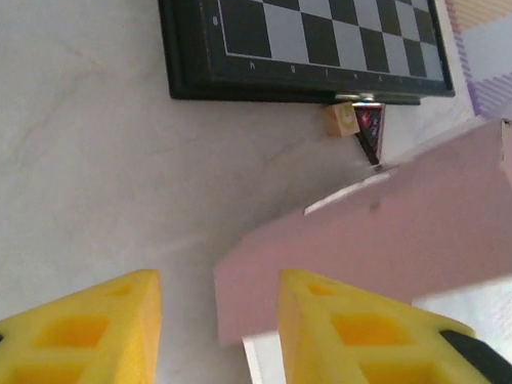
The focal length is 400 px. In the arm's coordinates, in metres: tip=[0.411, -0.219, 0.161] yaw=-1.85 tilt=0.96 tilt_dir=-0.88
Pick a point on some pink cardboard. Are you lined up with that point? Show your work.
Pink cardboard: at (443, 225)
Where the gripper would land if it went straight down: (39, 275)
Offset right in the image ≈ 0.082 m
Offset up in the image ≈ 0.017 m
Image right, in the arm's axes = (cos(yaw), sin(yaw)) = (cos(-1.85), sin(-1.85)) = (-0.276, -0.961)
Image up, in the arm's axes = (-sin(yaw), cos(yaw)) = (0.961, -0.276)
Move = offset right × image right + offset up × image up = 0.082 × (-0.276, -0.961) + 0.017 × (0.961, -0.276) = (-0.006, -0.083) m
Target = tip + move = (0.411, -0.219) + (-0.006, -0.083) = (0.405, -0.302) m
Distance to move = √((-0.006)² + (-0.083)²) = 0.083 m
Lined up (within 0.02 m)? 0.083 ≥ 0.02, so no
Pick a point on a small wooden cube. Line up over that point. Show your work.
Small wooden cube: at (341, 122)
Where the gripper would land if it went straight down: (39, 275)
Offset right in the image ≈ 0.234 m
Offset up in the image ≈ 0.121 m
Image right, in the arm's axes = (cos(yaw), sin(yaw)) = (cos(-1.85), sin(-1.85)) = (-0.276, -0.961)
Image up, in the arm's axes = (-sin(yaw), cos(yaw)) = (0.961, -0.276)
Move = offset right × image right + offset up × image up = 0.234 × (-0.276, -0.961) + 0.121 × (0.961, -0.276) = (0.052, -0.258) m
Target = tip + move = (0.411, -0.219) + (0.052, -0.258) = (0.463, -0.477) m
Distance to move = √(0.052² + (-0.258)²) = 0.263 m
Already lined up (within 0.02 m)? 0.263 ≥ 0.02, so no
